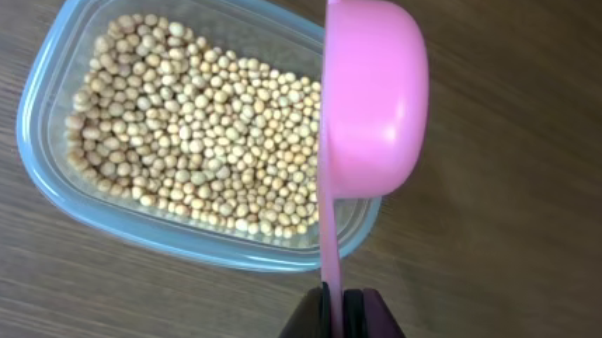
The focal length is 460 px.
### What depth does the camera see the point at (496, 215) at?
Estimated at 34.4 cm.

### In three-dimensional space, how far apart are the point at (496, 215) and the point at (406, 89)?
roughly 25.6 cm

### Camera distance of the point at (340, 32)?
13.1 cm or so.

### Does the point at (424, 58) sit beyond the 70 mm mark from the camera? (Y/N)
Y

